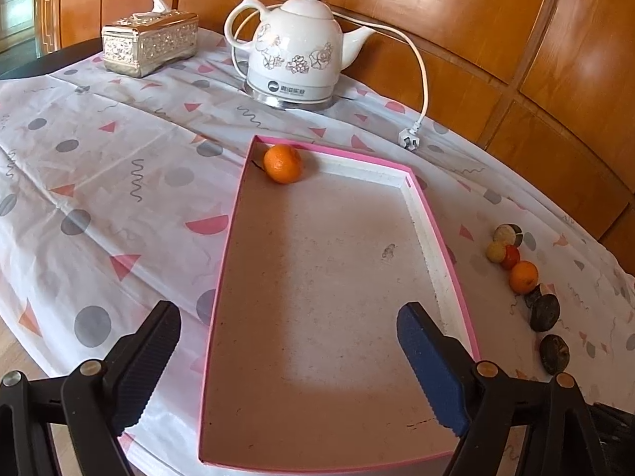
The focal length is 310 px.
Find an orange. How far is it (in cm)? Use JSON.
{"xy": [283, 165], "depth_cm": 29.1}
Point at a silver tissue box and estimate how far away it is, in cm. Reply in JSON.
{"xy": [141, 43], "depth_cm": 41.7}
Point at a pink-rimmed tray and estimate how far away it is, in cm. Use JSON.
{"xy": [311, 386], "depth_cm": 17.6}
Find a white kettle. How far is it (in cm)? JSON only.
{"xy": [300, 52], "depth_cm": 38.8}
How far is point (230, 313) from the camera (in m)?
0.20
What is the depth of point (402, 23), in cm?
42.5
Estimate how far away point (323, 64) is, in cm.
40.6
